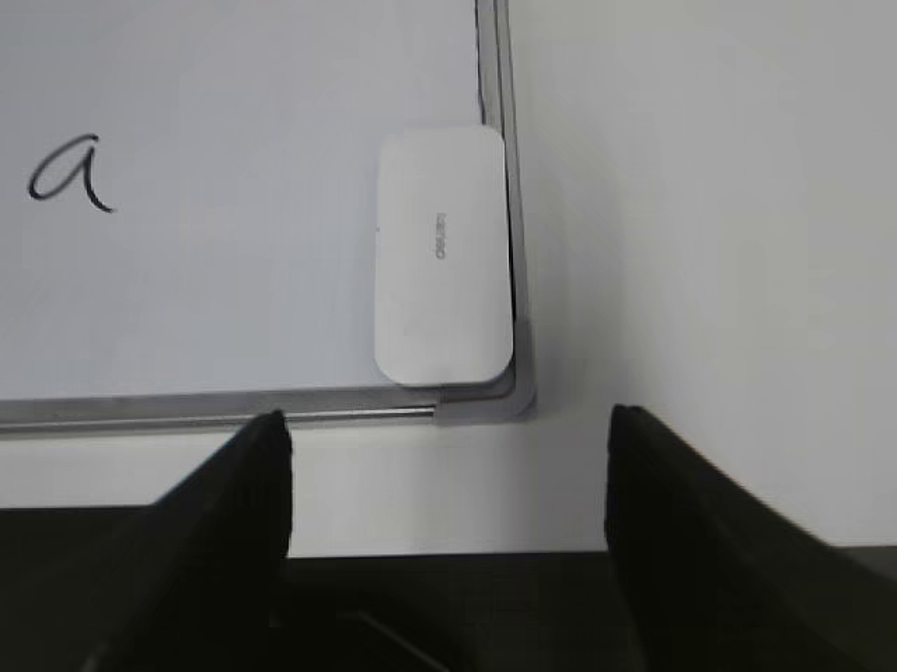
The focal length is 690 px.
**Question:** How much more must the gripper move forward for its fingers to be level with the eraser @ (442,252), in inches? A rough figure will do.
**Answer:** 8 in more.

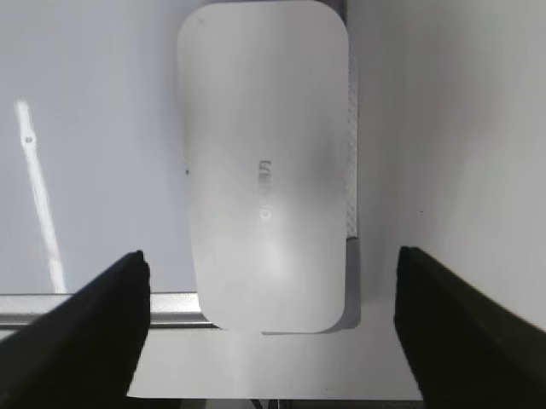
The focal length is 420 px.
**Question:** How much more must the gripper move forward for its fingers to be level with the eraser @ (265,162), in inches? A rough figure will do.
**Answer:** 2 in more.

